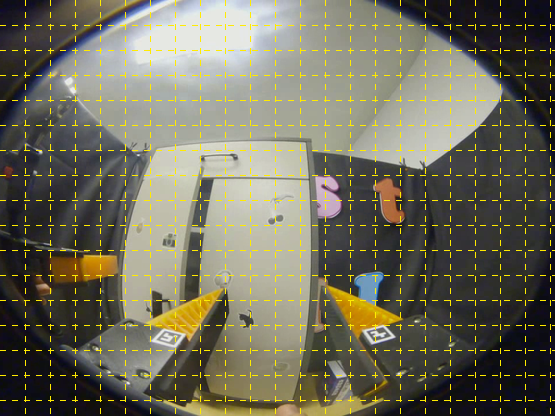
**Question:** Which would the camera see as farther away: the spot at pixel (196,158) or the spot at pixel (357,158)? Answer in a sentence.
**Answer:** Of the spot at pixel (196,158) and the spot at pixel (357,158), the one farther from the camera is the spot at pixel (357,158).

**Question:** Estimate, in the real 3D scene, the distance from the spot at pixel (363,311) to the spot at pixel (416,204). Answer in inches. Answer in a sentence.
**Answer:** The vector from the spot at pixel (363,311) to the spot at pixel (416,204) has a length of 38.0 inches.

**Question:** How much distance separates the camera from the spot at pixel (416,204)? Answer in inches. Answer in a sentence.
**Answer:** Along the camera's viewing axis, the spot at pixel (416,204) is 30.3 inches out.

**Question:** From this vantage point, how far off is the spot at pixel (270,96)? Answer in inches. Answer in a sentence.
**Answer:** Measured from the camera, the spot at pixel (270,96) is 49.5 inches away.

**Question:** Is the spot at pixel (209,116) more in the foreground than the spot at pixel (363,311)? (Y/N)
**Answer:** N

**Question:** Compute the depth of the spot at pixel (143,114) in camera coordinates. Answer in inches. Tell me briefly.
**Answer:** The depth of the spot at pixel (143,114) is 45.8 inches.

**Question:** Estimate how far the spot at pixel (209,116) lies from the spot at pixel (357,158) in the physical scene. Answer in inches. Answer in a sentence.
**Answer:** The segment joining the spot at pixel (357,158) and the spot at pixel (209,116) has a length of 51.6 inches.

